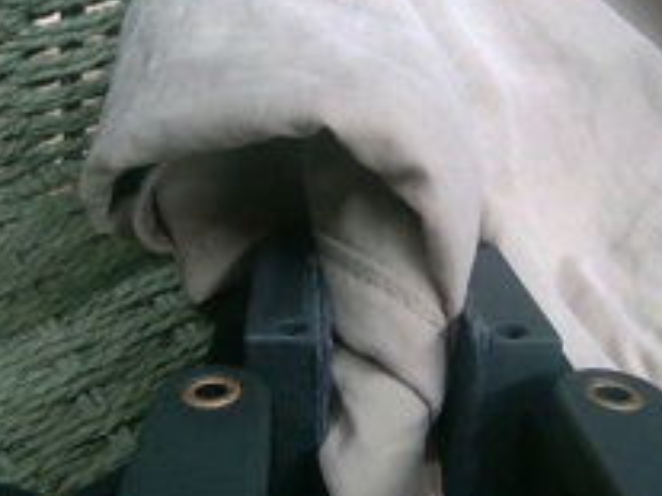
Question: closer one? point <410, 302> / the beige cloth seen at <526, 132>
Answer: point <410, 302>

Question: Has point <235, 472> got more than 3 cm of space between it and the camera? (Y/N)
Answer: Y

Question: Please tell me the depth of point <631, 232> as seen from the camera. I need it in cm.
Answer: around 14.5 cm

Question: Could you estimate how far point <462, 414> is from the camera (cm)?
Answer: around 8.2 cm

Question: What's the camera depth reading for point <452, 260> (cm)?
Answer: around 8.8 cm

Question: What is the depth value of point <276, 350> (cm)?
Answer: around 7.8 cm

